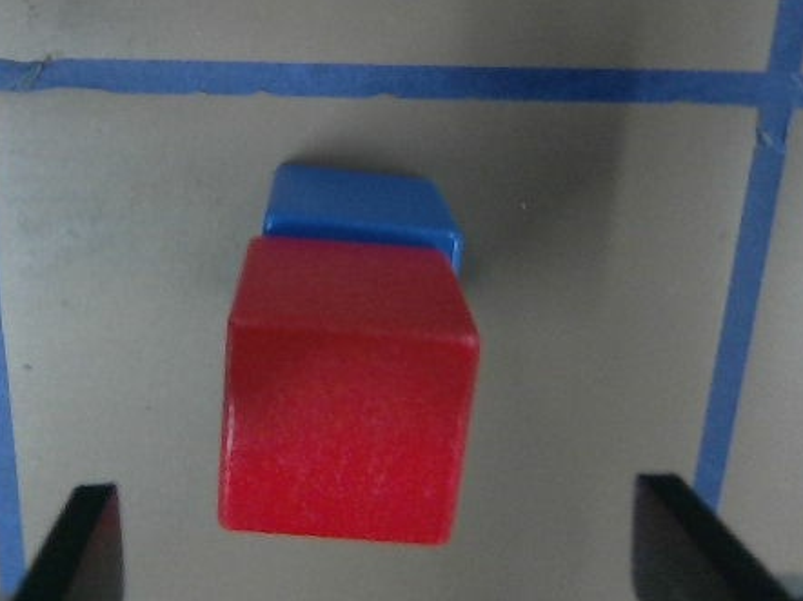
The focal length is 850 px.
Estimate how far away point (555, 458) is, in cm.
28.2
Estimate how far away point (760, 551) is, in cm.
29.2
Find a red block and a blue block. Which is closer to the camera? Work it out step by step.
Red block: at (351, 365), depth ≈ 16.7 cm
Blue block: at (315, 202), depth ≈ 22.2 cm
Compare the depths: 16.7 < 22.2
Closer to the camera: red block
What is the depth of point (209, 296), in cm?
26.6
